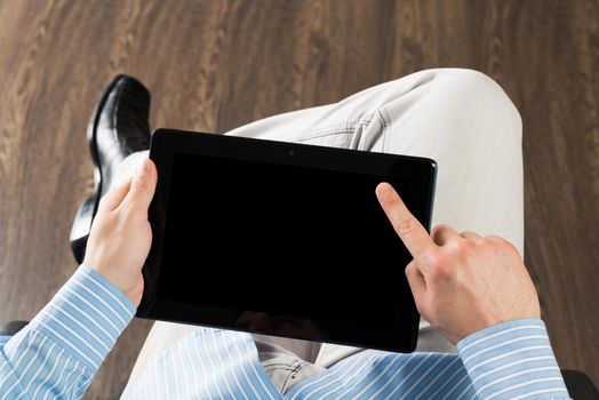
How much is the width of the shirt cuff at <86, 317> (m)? 0.070 meters.
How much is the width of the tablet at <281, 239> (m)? 0.250 meters.
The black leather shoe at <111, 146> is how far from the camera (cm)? 140.2 centimeters.
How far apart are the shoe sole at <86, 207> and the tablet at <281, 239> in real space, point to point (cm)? 50.7 centimeters.
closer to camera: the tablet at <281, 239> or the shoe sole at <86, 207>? The tablet.
